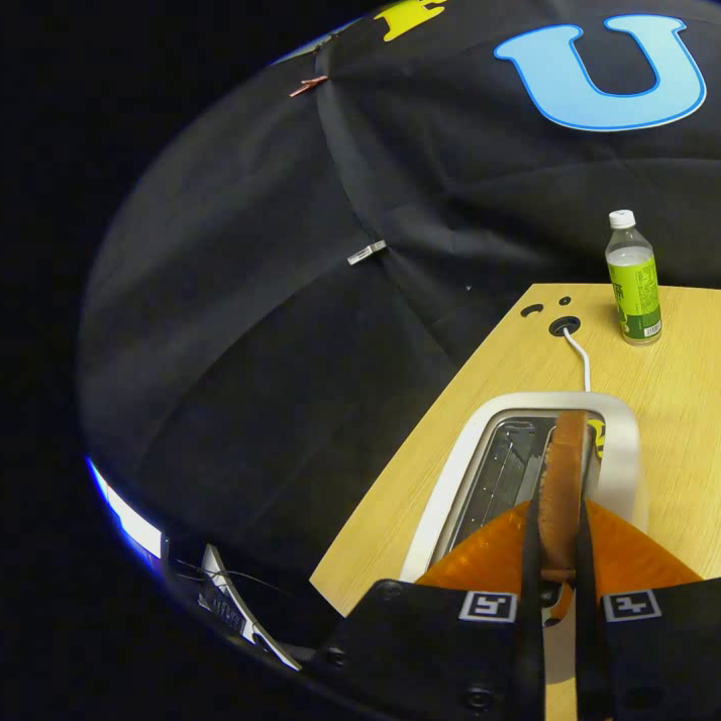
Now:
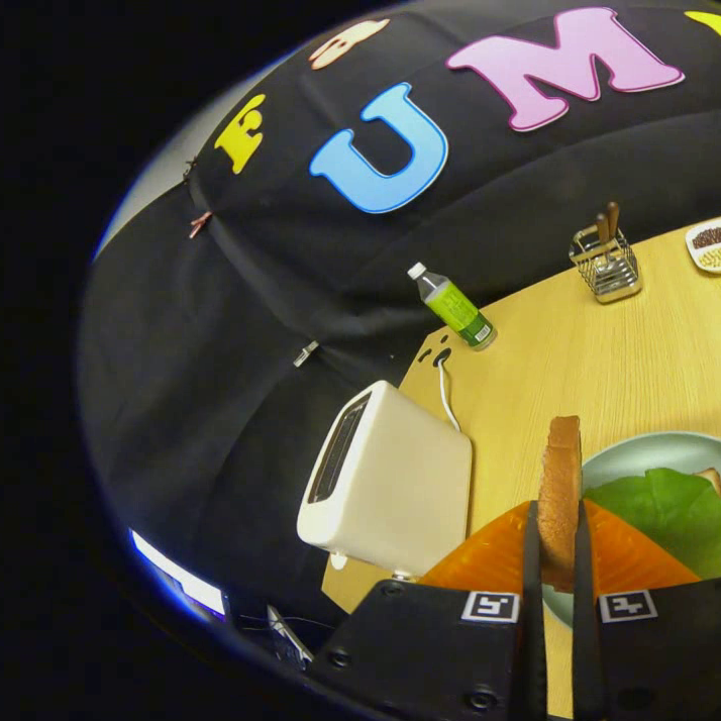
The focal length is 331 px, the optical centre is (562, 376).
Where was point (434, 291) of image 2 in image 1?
[626, 254]
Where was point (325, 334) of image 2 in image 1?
[399, 236]
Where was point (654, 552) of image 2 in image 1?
on the gripper
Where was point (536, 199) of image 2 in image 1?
out of view
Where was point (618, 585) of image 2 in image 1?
on the gripper
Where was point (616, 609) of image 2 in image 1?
on the gripper
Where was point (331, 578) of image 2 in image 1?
[333, 581]
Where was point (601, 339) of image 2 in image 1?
out of view
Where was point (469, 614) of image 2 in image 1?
on the gripper
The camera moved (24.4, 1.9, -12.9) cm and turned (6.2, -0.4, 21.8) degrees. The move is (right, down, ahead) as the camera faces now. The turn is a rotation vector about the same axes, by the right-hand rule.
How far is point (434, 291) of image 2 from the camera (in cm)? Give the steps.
Same point in image 1: (626, 254)
Lens distortion: too large to triangulate
Depth ~ 51.7 cm
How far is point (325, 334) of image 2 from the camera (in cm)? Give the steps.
Same point in image 1: (399, 236)
Lens distortion: too large to triangulate
Depth ~ 84.3 cm
